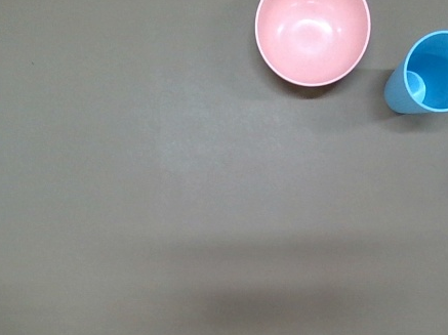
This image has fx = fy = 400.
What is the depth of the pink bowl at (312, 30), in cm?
47.0
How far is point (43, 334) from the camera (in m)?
0.565
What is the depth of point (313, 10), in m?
0.490
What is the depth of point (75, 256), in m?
0.550
